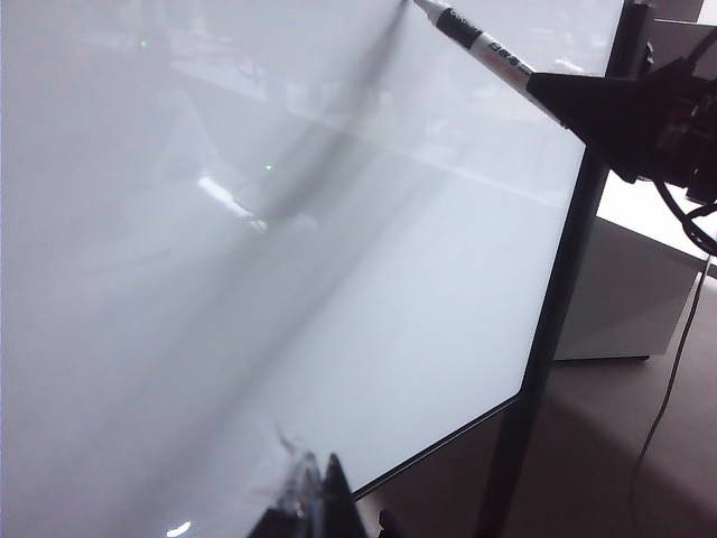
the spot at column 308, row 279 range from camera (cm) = 38
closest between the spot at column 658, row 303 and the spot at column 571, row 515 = spot at column 571, row 515
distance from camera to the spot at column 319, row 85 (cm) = 32
